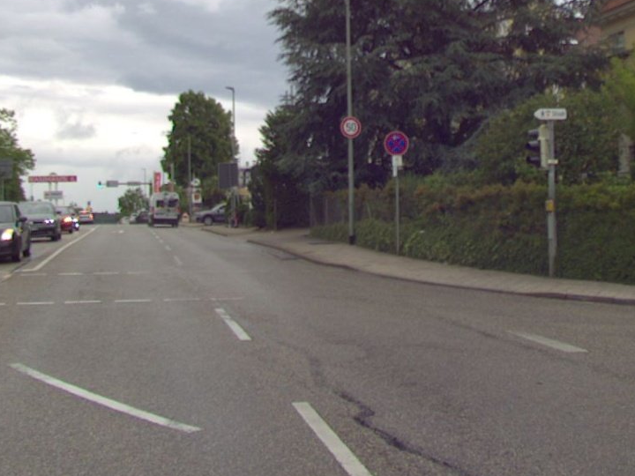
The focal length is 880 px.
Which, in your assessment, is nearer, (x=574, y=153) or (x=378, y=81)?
(x=574, y=153)

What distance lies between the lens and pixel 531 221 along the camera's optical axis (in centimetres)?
1768

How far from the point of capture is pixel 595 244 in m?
16.5

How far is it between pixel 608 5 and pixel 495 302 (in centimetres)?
2159

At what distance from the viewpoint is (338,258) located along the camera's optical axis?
2182 cm

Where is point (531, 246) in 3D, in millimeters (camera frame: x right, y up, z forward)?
(4318, -163, 17585)

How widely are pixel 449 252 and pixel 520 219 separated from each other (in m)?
2.42

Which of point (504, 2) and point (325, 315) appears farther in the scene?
point (504, 2)

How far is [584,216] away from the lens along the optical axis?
16649 mm

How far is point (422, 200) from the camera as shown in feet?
82.3

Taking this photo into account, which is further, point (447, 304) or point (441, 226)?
point (441, 226)

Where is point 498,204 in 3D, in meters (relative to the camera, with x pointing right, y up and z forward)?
(4.15, 0.75, 19.89)

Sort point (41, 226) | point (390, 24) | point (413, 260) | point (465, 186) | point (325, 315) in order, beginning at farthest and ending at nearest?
point (41, 226), point (390, 24), point (465, 186), point (413, 260), point (325, 315)

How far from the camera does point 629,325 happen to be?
10399 mm

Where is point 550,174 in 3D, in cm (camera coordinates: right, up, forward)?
(454, 120, 1686)

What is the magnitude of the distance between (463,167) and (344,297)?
15192mm

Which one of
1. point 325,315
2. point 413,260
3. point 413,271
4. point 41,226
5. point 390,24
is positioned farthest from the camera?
point 41,226

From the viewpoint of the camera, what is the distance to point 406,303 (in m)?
12.9

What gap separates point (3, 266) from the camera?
67.0ft

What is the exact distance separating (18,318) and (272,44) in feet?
76.6

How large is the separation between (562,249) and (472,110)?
14.8 metres

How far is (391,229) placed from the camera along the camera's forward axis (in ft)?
74.5

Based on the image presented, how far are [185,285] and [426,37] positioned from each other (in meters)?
17.1
